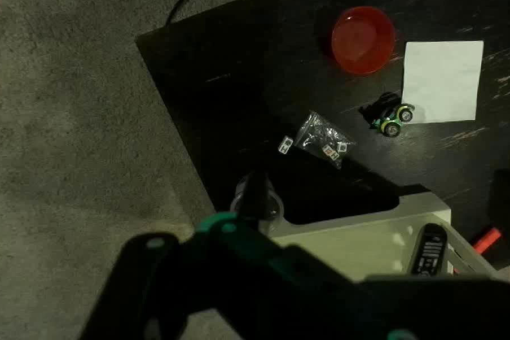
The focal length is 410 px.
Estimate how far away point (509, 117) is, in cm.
91.0
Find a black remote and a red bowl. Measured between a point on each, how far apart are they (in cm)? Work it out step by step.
Black remote: at (426, 265), depth ≈ 85.4 cm
Red bowl: at (364, 33), depth ≈ 79.8 cm
Difference across the image ≈ 48.6 cm
Depth difference = 85.4 − 79.8 = 5.6 cm
Distance = √(difference across the image² + depth difference²) = √(48.6² + 5.6²) = 48.9 cm
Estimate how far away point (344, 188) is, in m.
0.899
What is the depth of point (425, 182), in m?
0.928
